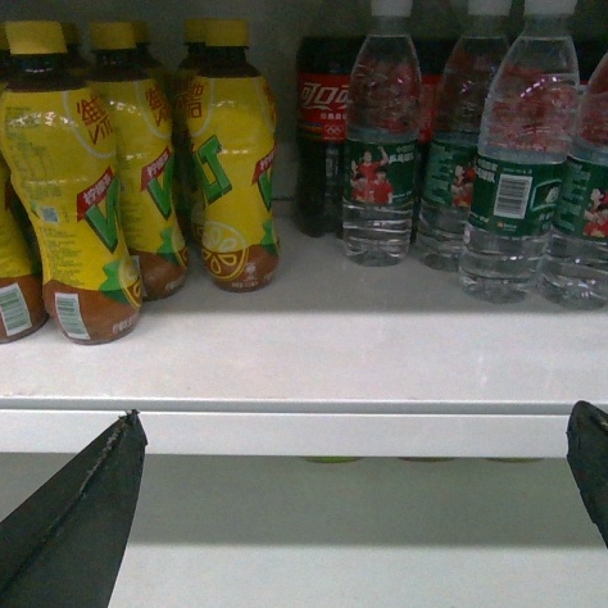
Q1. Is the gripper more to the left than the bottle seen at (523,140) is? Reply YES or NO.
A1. YES.

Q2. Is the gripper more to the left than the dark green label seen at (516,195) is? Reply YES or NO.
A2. YES.

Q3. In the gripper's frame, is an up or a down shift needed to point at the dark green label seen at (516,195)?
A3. Down.

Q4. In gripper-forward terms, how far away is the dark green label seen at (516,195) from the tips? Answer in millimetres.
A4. Approximately 293mm.

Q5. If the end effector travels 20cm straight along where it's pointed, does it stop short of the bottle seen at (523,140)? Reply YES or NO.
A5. YES.

